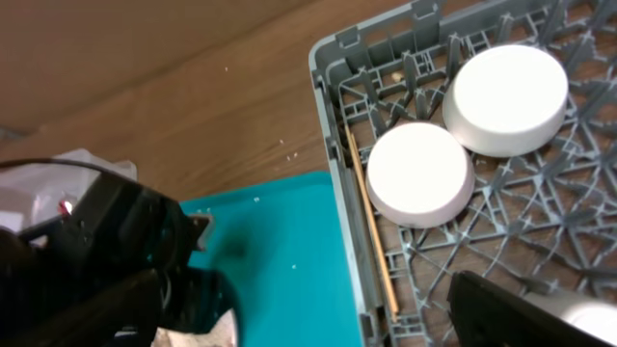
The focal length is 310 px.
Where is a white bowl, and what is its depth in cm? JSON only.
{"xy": [506, 95], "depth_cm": 30.4}
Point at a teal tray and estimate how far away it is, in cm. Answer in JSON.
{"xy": [275, 251], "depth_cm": 45.4}
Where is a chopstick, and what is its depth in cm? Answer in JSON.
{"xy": [387, 280], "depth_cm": 36.5}
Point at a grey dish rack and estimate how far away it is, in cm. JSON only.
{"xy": [532, 232], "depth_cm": 33.6}
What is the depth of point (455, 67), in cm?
38.5
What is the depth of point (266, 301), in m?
0.438
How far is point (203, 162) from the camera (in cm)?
55.7
